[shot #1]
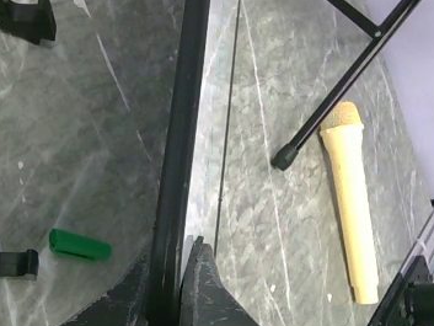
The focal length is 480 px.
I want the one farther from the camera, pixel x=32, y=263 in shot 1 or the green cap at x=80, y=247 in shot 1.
the green cap at x=80, y=247 in shot 1
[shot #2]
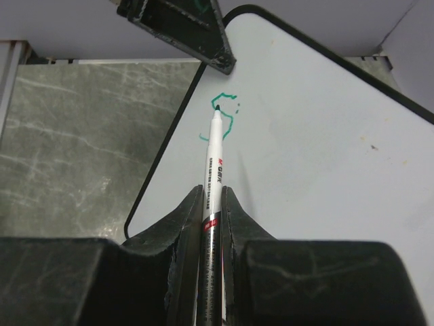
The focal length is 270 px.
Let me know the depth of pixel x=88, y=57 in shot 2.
approximately 51.1 centimetres
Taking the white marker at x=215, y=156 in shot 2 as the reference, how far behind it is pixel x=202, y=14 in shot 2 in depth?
approximately 5.0 centimetres
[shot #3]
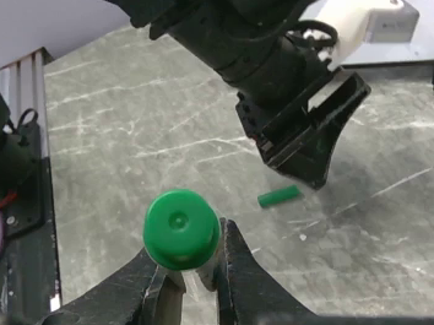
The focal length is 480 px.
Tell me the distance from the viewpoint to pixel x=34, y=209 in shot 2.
approximately 36.6 centimetres
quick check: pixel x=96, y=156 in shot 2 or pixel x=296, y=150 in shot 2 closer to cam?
pixel x=296, y=150 in shot 2
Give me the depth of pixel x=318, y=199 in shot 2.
approximately 22.6 centimetres
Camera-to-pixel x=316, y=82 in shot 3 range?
approximately 36.6 centimetres
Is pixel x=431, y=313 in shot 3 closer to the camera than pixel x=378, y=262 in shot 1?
yes
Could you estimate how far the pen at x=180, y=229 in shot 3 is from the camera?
approximately 10.0 centimetres
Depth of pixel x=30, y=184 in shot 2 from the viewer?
approximately 37.9 centimetres
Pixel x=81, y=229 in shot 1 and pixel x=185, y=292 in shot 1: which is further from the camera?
pixel x=81, y=229 in shot 1
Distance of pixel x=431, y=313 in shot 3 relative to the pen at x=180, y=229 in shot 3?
approximately 34.6 centimetres
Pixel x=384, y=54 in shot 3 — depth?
approximately 52.7 centimetres
